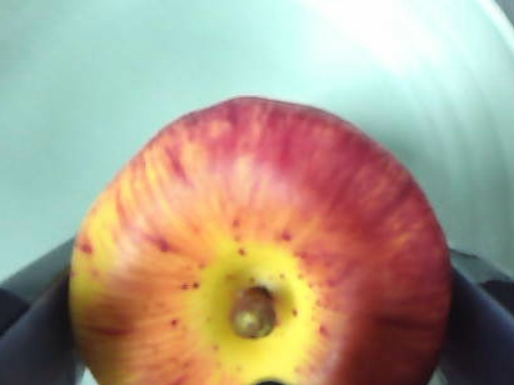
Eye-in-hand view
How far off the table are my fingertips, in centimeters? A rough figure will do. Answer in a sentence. To bring its tips level with the table, the hand must descend 3 centimeters.
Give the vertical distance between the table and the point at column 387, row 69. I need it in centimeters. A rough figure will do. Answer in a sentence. The point at column 387, row 69 is 0 centimeters above the table.
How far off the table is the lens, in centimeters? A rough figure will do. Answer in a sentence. The camera is 17 centimeters above the table.
